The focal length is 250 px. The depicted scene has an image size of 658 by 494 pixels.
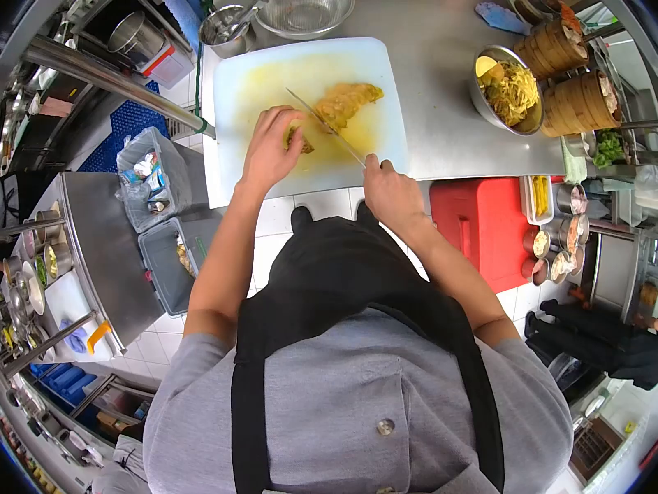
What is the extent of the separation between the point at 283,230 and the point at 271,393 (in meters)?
1.23

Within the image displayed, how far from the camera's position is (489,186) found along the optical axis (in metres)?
0.80

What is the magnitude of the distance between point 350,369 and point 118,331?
851 millimetres

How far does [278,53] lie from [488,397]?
0.64 metres

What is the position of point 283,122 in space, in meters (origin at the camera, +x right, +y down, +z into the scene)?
(-0.068, -0.184, 0.341)

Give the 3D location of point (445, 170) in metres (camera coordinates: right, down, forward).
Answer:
(0.261, -0.169, 0.506)

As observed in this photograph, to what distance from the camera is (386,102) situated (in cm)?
45.1

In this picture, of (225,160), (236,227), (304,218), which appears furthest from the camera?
(304,218)

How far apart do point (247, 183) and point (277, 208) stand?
96.8cm

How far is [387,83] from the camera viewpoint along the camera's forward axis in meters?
0.44

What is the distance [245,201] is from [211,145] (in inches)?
8.52

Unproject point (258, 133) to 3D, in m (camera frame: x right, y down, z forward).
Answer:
(-0.108, -0.172, 0.350)

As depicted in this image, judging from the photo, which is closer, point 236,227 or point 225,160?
point 236,227

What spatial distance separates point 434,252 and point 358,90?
13.66 inches

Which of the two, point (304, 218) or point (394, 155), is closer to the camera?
point (394, 155)

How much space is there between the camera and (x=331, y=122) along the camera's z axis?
0.45 metres

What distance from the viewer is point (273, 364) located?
19.3 cm

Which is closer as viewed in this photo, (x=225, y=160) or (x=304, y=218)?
(x=225, y=160)

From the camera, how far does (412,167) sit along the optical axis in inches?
19.93

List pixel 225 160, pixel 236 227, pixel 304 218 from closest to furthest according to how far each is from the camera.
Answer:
1. pixel 236 227
2. pixel 225 160
3. pixel 304 218

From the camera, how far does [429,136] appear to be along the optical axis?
0.49 m

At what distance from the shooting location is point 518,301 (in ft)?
5.01

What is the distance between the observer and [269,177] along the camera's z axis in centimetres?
36.6
